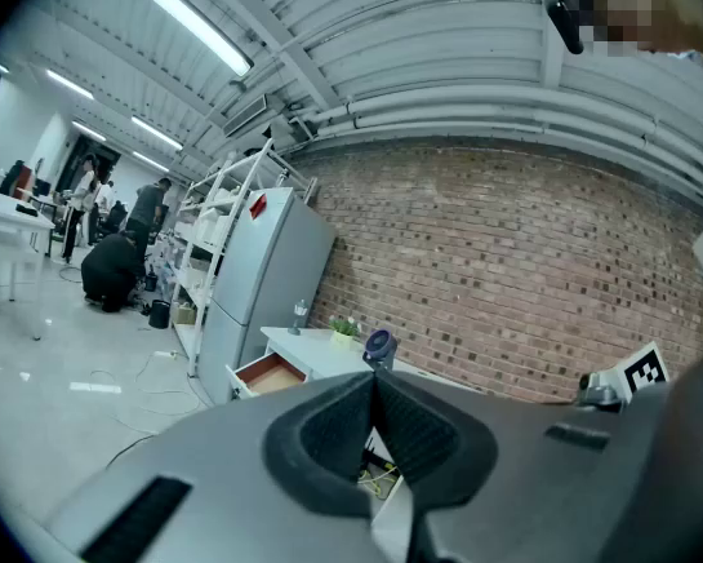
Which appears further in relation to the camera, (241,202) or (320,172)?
(320,172)

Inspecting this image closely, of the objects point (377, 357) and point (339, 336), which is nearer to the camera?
point (377, 357)

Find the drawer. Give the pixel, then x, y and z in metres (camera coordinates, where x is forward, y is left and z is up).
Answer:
(267, 371), at (0.978, 0.458, -0.483)

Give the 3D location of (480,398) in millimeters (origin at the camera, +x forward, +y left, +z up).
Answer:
(63, -51, -48)

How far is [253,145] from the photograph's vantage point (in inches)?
94.11

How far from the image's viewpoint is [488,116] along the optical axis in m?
0.96

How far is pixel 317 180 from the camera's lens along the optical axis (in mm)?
1932

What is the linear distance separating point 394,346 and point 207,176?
3.61 metres

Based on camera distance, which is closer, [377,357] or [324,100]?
[377,357]

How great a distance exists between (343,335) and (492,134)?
186.6cm

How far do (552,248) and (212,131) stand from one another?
4.60m

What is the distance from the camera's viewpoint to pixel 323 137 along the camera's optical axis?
1.80 m

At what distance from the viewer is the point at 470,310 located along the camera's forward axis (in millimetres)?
998

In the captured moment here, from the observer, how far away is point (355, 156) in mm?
1737

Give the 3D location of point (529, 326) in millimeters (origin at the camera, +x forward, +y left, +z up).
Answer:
(811, -969, -255)

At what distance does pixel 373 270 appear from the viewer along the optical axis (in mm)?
1365

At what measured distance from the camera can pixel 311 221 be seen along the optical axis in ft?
4.20

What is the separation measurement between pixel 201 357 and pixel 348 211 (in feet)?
5.36
